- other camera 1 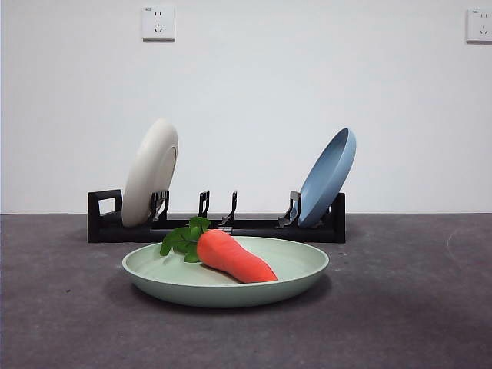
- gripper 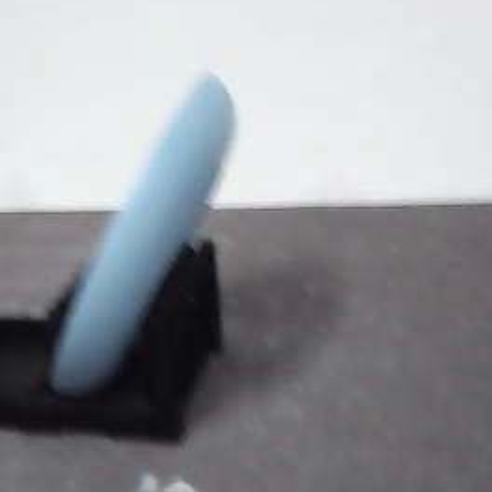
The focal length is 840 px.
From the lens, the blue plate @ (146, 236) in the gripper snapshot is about 395 millimetres away.
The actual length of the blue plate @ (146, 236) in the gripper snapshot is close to 177 millimetres.
